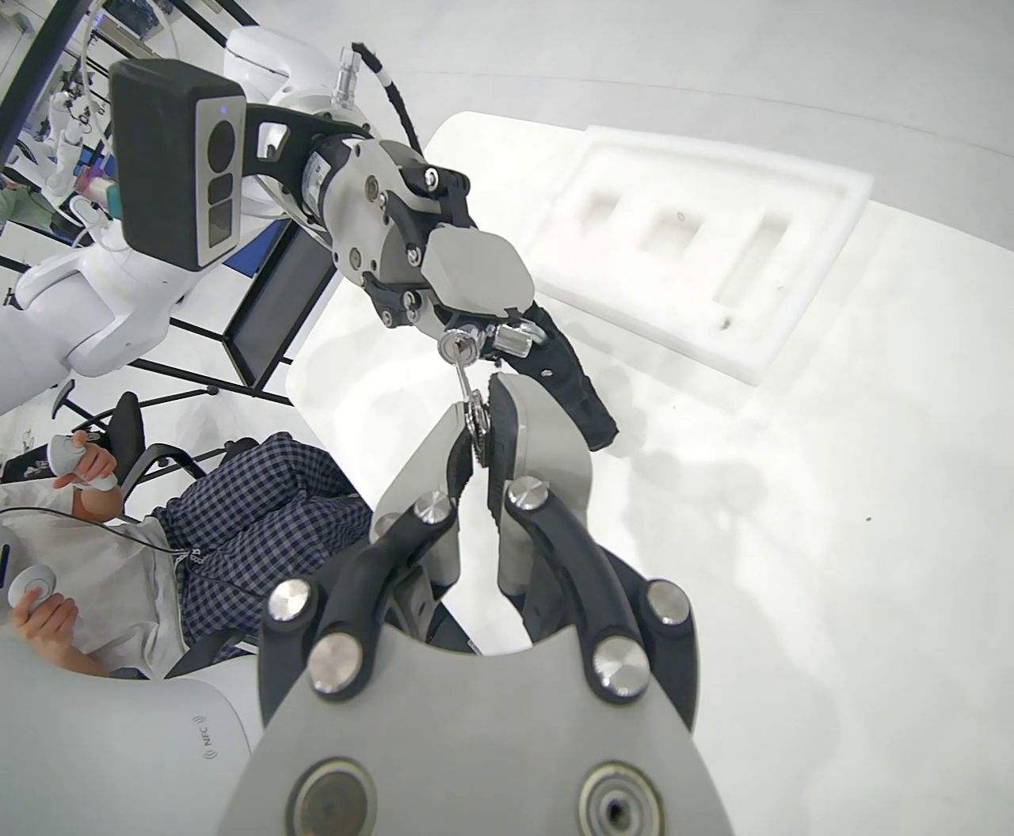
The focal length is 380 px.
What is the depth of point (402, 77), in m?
1.872
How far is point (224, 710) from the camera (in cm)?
29.9
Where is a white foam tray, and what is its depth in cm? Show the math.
Location: (706, 248)
Endpoints: (644, 335), (728, 144)
Apparent size = √((728 - 644)² + (335 - 144)²) = 209 px
Actual size ≈ 21.6 cm
Depth = focal length · actual size / apparent size = 380 · 21.6 / 209 = 39.3 cm
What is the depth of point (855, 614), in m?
0.273
